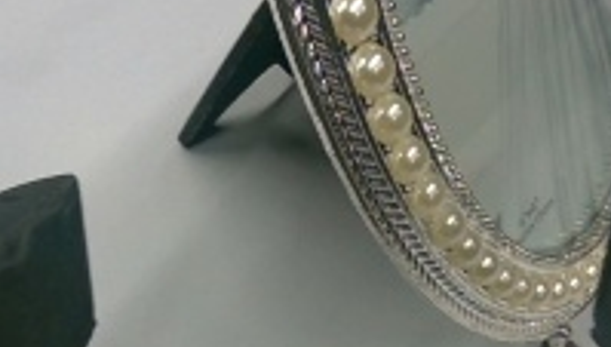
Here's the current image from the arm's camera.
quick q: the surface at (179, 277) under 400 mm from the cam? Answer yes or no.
yes
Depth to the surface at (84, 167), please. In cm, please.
21.0 cm
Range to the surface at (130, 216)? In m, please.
0.196 m
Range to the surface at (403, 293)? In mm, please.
174 mm
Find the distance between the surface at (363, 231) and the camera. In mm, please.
188 mm
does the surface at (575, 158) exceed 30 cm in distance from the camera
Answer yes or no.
no
